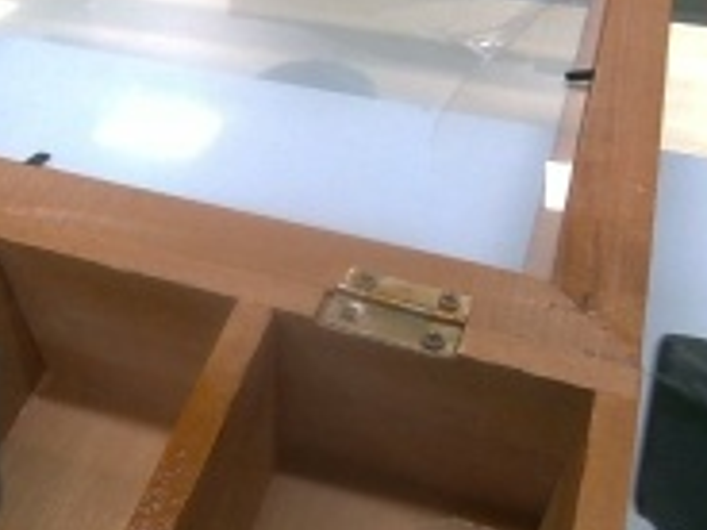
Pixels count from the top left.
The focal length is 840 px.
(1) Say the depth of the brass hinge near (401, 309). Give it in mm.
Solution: The brass hinge near (401, 309) sits about 155mm away.
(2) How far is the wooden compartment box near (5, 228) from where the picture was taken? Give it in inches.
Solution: Close to 6.5in.
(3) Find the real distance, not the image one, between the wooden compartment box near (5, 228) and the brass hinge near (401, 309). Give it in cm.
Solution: Estimated: 8.2cm.
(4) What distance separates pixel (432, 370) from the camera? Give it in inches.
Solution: Looks like 6.0in.
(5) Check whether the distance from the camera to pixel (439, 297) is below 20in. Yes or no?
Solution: Yes.
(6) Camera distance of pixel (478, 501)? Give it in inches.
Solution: Maybe 6.8in.
